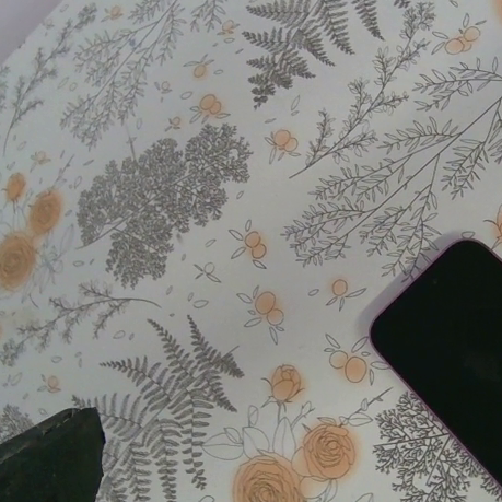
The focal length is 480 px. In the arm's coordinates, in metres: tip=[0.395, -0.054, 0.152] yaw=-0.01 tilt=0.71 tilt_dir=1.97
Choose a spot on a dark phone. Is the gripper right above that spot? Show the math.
Dark phone: at (488, 354)
Going straight down, the gripper lands at: (418, 390)
Error right in the picture: about 0.032 m
Error up in the picture: about 0.016 m
Picture right, in the arm's axes = (cos(yaw), sin(yaw)) = (cos(-0.01), sin(-0.01)) = (1.000, -0.010)
Picture up, in the arm's axes = (-sin(yaw), cos(yaw)) = (0.010, 1.000)
Move = error right * picture right + error up * picture up = 0.032 * (1.000, -0.010) + 0.016 * (0.010, 1.000) = (0.032, 0.016) m
Goal = tip + move = (0.395, -0.054) + (0.032, 0.016) = (0.427, -0.038) m
Distance to move = sqrt(0.032^2 + 0.016^2) = 0.036 m
Lined up (within 0.02 m)? 0.036 >= 0.02, so no
